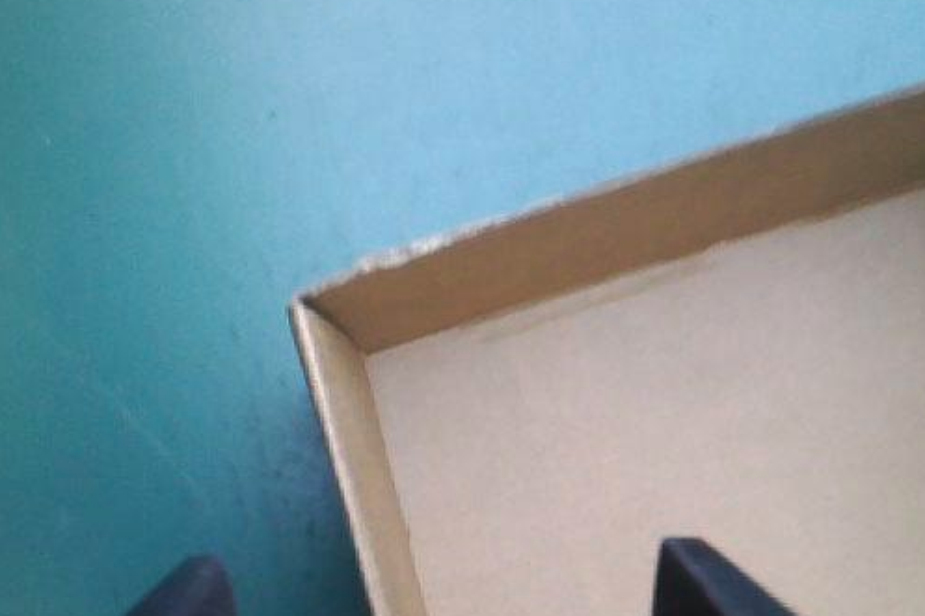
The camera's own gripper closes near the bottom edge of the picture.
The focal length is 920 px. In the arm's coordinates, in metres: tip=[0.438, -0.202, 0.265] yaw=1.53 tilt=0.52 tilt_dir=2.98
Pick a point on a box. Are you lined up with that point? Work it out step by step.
Box: at (762, 348)
Where the gripper would land: (405, 558)
Gap right in the image ≈ 0.131 m
Gap up in the image ≈ 0.067 m
Image right, in the arm's axes = (cos(yaw), sin(yaw)) = (cos(1.53), sin(1.53)) = (0.041, 0.999)
Image up, in the arm's axes = (-sin(yaw), cos(yaw)) = (-0.999, 0.041)
Move = gap right × image right + gap up × image up = 0.131 × (0.041, 0.999) + 0.067 × (-0.999, 0.041) = (-0.062, 0.134) m
New position = tip + move = (0.438, -0.202) + (-0.062, 0.134) = (0.376, -0.068) m
Distance to move = √((-0.062)² + 0.134²) = 0.148 m
Lined up (within 0.02 m)? 0.148 ≥ 0.02, so no
